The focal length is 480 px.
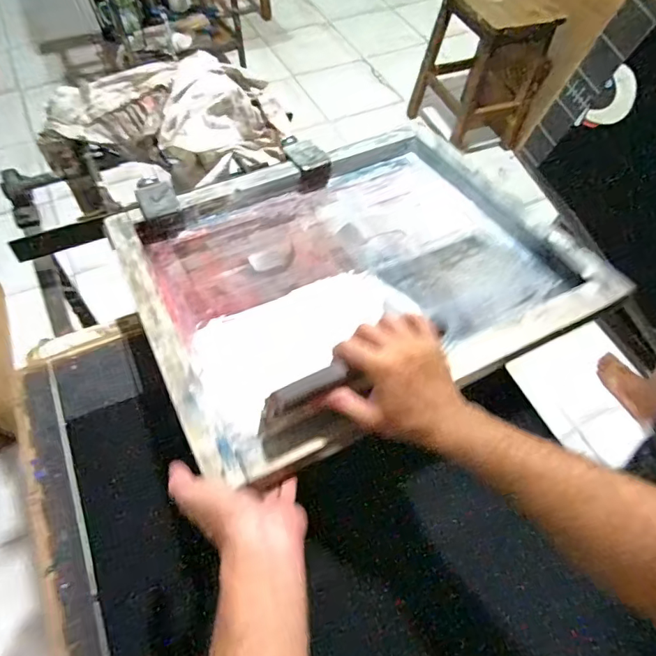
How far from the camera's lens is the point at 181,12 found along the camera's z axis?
7.188 feet

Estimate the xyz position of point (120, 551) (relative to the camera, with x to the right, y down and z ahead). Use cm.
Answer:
(-23.1, 24.9, 53.3)

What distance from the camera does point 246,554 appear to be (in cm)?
33.7

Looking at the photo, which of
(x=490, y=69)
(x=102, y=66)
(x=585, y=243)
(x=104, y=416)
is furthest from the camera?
(x=102, y=66)

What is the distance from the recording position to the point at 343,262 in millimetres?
690

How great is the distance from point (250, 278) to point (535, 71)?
5.333 feet

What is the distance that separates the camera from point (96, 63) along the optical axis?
241.1 cm

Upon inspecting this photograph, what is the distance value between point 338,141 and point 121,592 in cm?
207.8

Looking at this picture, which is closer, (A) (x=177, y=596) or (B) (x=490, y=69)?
(A) (x=177, y=596)

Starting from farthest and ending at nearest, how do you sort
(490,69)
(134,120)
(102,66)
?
(102,66) > (490,69) > (134,120)

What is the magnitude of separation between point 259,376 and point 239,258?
8.18 inches

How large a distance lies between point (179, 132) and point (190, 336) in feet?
1.362

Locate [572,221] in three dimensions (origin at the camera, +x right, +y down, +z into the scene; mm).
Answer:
(783, -341, 1533)

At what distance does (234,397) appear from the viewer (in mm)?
550

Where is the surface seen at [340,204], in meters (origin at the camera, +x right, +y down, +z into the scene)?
(0.020, -0.200, 0.774)

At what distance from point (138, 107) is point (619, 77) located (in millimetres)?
1150

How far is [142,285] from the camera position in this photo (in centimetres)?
61.6

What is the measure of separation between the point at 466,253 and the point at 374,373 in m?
0.329

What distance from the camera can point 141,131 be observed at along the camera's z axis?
0.856 metres

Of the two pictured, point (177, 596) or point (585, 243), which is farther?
point (585, 243)

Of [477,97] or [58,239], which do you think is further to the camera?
[477,97]

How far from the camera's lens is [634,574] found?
310 mm

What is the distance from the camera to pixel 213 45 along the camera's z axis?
2.119 meters
